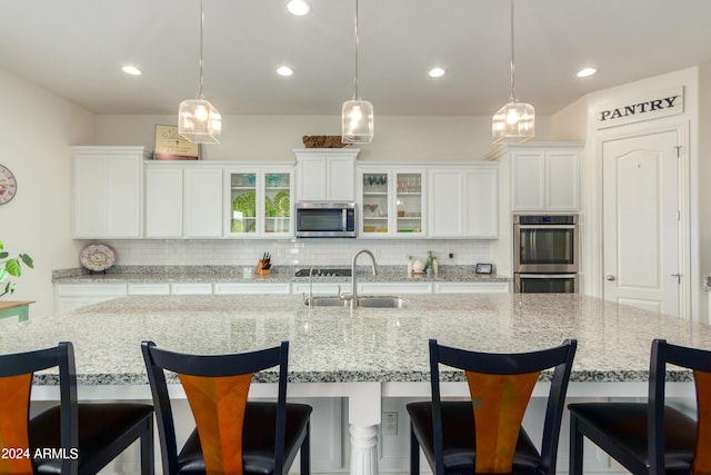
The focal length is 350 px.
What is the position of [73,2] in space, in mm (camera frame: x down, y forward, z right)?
(-1496, 2244, -1797)

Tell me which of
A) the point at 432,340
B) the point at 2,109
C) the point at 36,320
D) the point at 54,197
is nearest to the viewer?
the point at 432,340

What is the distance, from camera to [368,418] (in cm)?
109

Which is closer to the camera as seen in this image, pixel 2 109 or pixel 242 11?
pixel 242 11

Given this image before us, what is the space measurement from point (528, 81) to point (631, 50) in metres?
0.79

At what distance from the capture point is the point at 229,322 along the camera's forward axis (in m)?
1.61

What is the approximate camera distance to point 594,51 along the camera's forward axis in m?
2.84

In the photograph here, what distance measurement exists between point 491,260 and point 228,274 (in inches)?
126

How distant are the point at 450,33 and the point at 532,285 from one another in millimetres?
2522

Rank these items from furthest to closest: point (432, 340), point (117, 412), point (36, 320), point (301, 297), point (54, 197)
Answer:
point (54, 197)
point (301, 297)
point (36, 320)
point (117, 412)
point (432, 340)

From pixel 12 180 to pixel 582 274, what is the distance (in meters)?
5.59

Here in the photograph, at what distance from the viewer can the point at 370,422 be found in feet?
3.58

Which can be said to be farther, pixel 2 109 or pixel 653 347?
pixel 2 109

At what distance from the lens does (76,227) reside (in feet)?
12.8

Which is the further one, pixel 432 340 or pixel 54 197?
pixel 54 197

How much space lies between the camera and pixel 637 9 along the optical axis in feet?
7.62

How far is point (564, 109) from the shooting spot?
161 inches

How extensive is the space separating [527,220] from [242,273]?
10.7 feet

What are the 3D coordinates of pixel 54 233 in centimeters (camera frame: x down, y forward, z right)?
(-5, 368, -315)

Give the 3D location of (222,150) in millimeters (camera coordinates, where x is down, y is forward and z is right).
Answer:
(-1067, 4332, -1635)

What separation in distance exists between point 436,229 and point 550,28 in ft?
6.95

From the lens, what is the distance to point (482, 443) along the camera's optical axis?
974 mm

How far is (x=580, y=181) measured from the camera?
371 cm
